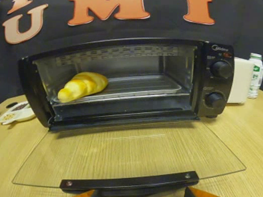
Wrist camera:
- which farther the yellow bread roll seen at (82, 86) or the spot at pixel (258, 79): the spot at pixel (258, 79)
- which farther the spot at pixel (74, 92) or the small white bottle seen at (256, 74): the small white bottle seen at (256, 74)
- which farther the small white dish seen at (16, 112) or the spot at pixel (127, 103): the small white dish seen at (16, 112)
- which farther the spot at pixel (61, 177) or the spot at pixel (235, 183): the spot at pixel (61, 177)
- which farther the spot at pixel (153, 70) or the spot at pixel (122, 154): the spot at pixel (153, 70)
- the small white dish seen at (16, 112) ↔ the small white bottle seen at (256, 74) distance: 78.2 centimetres
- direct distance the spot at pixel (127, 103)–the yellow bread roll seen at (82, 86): 8.9 centimetres
